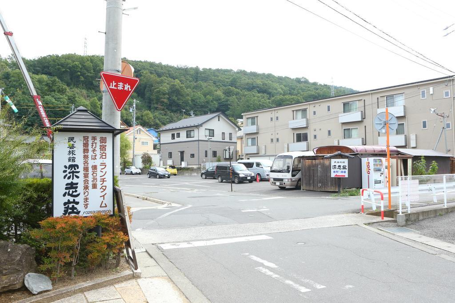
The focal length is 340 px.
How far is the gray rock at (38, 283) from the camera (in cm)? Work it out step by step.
Edges: (24, 283), (52, 283)
Physical span ≈ 36.4 cm
Span in the image = 52 − 24 = 28 px
Distance = focal length × physical span / span in the image = 340 × 36.4 / 28 = 442.0 cm
